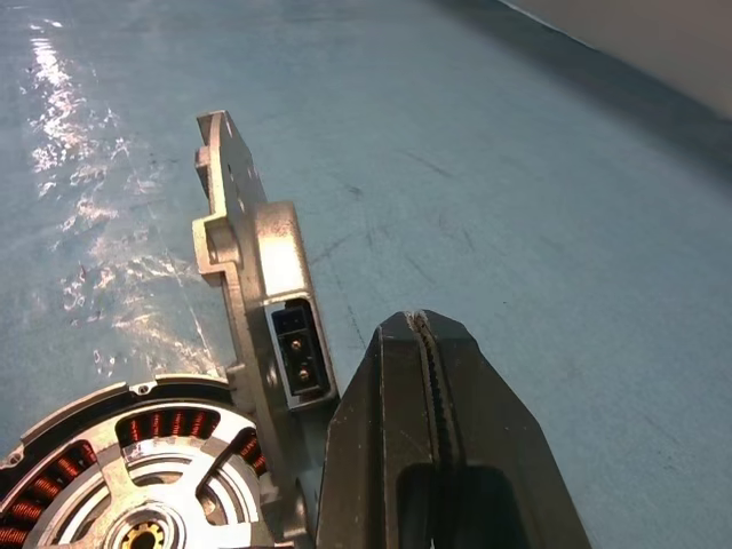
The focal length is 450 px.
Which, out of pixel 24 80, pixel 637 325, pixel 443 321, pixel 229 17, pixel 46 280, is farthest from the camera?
pixel 229 17

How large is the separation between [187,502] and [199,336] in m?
0.079

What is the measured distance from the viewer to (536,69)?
44.1 centimetres

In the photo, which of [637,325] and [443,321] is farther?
[637,325]

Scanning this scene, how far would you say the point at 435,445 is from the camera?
0.066 meters

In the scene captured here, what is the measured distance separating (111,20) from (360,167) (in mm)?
274

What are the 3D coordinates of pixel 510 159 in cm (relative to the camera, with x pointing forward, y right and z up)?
(31.6, 10.5, 8.1)

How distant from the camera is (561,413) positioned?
0.611ft

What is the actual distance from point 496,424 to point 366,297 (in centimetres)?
14.9

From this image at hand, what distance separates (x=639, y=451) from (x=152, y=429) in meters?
0.183

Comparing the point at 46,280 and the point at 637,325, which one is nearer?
the point at 46,280

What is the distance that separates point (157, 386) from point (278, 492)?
0.072 metres

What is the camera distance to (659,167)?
1.109ft

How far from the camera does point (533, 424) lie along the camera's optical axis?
6.7 centimetres

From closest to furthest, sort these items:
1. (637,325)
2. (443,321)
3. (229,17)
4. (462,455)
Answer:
(462,455), (443,321), (637,325), (229,17)

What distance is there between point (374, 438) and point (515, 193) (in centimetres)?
25.4

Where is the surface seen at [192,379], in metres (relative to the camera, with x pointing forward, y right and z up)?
(0.140, -0.052, -0.032)

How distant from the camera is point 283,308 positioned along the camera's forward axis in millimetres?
97

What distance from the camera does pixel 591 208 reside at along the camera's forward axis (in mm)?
288

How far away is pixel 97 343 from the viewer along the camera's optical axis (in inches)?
7.05

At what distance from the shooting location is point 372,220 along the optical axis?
253 mm

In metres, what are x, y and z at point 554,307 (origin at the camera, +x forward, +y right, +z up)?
(0.225, 0.096, -0.016)

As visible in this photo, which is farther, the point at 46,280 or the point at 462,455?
the point at 46,280
